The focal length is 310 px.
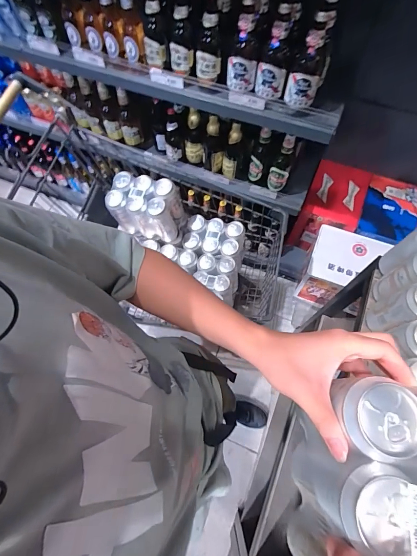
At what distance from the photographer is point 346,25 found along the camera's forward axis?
2.991 feet

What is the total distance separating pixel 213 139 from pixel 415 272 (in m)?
0.805

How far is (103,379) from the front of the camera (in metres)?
0.259

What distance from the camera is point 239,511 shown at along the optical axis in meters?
1.257

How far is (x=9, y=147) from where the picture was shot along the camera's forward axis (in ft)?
5.013

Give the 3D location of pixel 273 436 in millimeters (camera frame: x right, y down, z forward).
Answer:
(263, 644, 1267)

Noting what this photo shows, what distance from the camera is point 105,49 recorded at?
34.96 inches

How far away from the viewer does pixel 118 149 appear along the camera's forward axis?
101.5cm

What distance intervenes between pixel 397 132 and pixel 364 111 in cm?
17.2

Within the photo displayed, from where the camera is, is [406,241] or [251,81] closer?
[406,241]

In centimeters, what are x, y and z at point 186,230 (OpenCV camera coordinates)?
(-7.6, -16.1, 105.8)

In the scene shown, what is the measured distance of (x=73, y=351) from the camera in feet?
0.790

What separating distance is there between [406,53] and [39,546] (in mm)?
1418

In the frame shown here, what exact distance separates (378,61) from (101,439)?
131.6 centimetres

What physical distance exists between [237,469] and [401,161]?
150.4 centimetres

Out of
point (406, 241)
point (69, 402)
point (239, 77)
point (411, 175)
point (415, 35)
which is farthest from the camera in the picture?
point (411, 175)

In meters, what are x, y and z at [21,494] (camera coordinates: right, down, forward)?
(-0.102, 0.118, 0.170)

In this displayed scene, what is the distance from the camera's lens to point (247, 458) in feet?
4.458

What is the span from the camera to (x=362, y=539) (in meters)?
0.221

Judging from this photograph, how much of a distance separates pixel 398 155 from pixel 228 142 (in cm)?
77.1

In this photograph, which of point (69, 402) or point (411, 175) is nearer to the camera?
point (69, 402)

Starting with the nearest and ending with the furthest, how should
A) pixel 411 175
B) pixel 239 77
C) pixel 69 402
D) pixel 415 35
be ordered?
pixel 69 402, pixel 239 77, pixel 415 35, pixel 411 175
